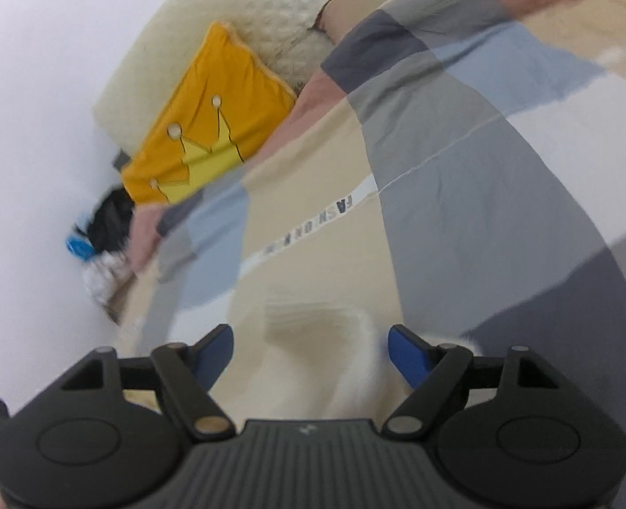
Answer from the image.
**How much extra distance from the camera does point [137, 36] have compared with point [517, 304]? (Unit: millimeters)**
approx. 610 millimetres

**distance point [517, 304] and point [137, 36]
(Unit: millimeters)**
approx. 1204 millimetres

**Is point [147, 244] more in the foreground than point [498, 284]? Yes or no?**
no

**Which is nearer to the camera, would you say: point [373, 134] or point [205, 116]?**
point [373, 134]

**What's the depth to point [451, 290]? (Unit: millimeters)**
approx. 222 millimetres

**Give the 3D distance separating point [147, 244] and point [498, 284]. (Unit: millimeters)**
approx. 835 millimetres

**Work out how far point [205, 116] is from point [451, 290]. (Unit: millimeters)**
approx. 760 millimetres

